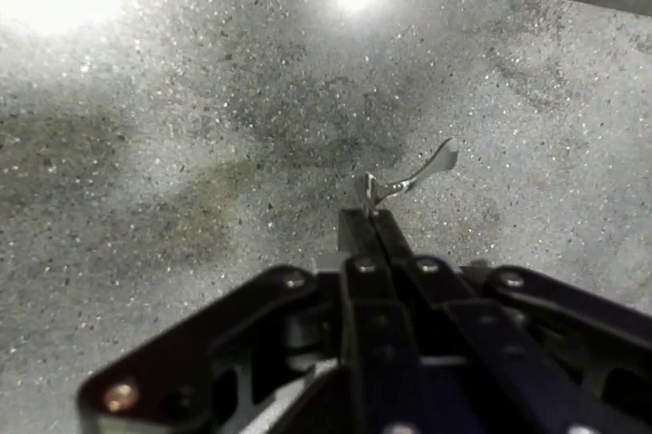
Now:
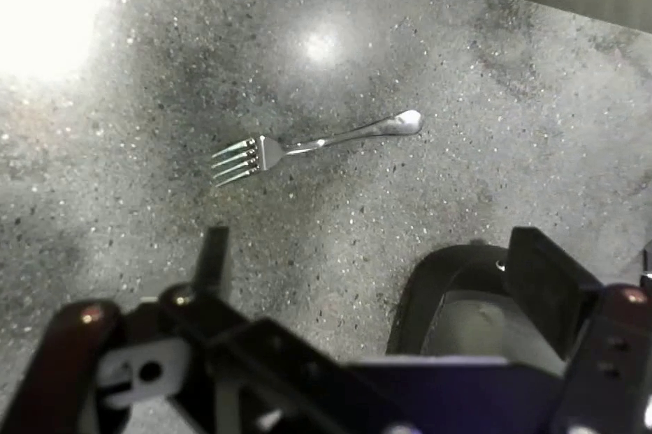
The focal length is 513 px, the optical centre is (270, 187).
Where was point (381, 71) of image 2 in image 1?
[378, 87]
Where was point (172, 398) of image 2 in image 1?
on the gripper
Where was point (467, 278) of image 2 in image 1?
hidden
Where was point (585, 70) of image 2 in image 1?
[621, 73]
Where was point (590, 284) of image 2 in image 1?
on the gripper
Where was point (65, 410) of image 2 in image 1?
on the gripper
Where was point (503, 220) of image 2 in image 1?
[510, 239]
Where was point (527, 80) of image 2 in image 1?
[552, 88]
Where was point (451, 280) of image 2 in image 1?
hidden
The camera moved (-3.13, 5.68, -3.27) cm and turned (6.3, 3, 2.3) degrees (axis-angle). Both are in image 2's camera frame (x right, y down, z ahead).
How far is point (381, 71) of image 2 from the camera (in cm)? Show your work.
Match in image 1: (378, 87)
Lens distortion: small
With the camera's turn undone = (378, 87) rotated by (-6.3, -3, -2.3) degrees = (346, 142)
Shift in y = 142 - 71 = 71 px
Pixels from centre = 142 - 187 = -45 px
Depth = (focal length * move down - pixels from centre * move ahead) / shift = (513 * 5.68 - (-45) * (-3.27)) / 71 = (2913.84 - 147.15) / 71 = 2766.69 / 71 = 39.0 cm
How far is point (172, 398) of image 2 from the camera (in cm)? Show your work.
Match in image 1: it moves with the camera, so can't triangulate
Depth by eye ≈ 11.6 cm
